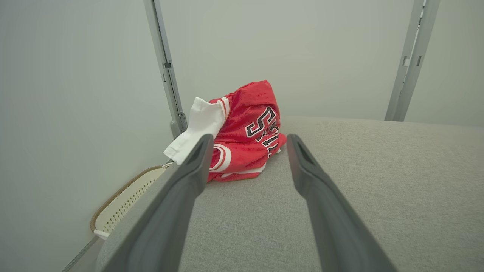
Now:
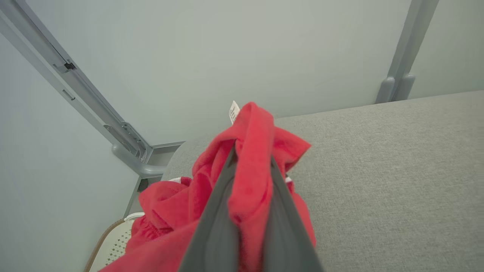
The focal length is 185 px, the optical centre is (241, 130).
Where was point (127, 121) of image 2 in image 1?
[183, 111]
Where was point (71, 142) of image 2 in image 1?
[154, 104]
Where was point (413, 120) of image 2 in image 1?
[375, 121]
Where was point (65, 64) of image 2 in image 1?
[166, 63]
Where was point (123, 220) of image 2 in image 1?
[161, 167]
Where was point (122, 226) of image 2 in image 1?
[159, 170]
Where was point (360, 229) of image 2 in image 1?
[318, 145]
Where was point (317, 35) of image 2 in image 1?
[328, 75]
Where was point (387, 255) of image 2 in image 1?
[328, 153]
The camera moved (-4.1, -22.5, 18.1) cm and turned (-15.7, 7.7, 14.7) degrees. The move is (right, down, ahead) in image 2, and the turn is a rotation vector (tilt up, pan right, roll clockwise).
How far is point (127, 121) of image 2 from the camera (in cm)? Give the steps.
Match in image 1: (183, 111)
Lens distortion: small
Corrected for the turn = (183, 111) rotated by (15.7, -7.7, -14.7) degrees = (140, 76)
Shift in y = 76 - 121 = -45 px
Pixels from centre = 76 - 130 = -54 px
Depth = (focal length * move down - pixels from centre * move ahead) / shift = (185 * (-22.5) - (-54) * 18.1) / (-45) = (-4162.5 - (-977.4)) / (-45) = -3185.1 / (-45) = 70.8 cm
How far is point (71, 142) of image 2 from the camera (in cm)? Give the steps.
Match in image 1: (154, 104)
Lens distortion: too large to triangulate
Depth by eye ≈ 47.6 cm
